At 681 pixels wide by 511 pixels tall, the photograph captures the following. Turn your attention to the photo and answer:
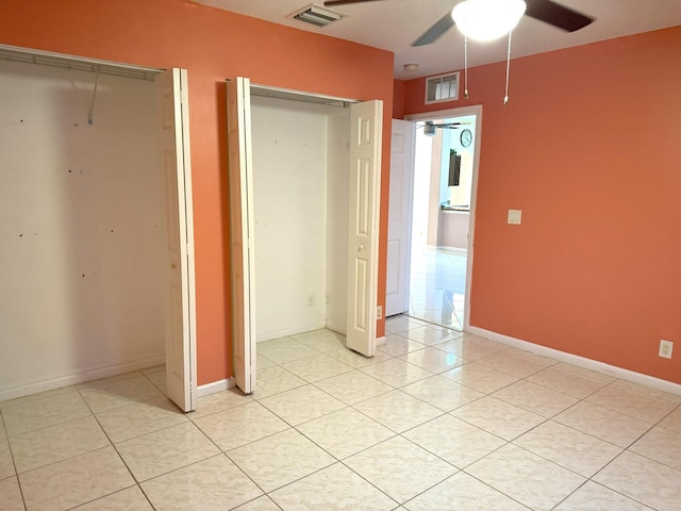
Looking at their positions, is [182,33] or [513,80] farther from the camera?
[513,80]

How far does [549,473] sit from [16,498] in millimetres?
2569

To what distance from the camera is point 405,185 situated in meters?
4.89

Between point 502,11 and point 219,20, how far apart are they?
1900 millimetres

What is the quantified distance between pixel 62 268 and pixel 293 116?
2.22 m

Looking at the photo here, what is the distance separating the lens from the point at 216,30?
9.36 ft

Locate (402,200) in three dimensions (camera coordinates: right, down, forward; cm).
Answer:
(67, -59, 488)

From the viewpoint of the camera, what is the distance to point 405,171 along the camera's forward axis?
15.9ft

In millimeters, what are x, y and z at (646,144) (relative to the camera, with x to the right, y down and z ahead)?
(2206, -802, 3254)

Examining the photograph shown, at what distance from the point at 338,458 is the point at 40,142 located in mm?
2723

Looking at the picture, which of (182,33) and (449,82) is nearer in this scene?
(182,33)

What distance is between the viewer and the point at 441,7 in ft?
9.16

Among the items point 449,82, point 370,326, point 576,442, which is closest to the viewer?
point 576,442

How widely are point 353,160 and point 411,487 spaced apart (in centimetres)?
245

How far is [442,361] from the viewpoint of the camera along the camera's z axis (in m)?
3.80

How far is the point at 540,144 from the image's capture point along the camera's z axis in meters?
3.83

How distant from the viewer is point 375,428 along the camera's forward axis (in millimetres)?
2725

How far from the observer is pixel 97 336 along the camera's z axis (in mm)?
3312

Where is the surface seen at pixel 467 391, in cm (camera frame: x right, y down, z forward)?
(92, 98, 325)

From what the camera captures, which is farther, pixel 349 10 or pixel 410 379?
pixel 410 379

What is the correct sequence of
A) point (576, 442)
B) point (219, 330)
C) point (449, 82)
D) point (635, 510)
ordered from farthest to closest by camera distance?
point (449, 82)
point (219, 330)
point (576, 442)
point (635, 510)

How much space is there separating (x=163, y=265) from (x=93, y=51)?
129cm

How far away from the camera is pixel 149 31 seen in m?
2.60
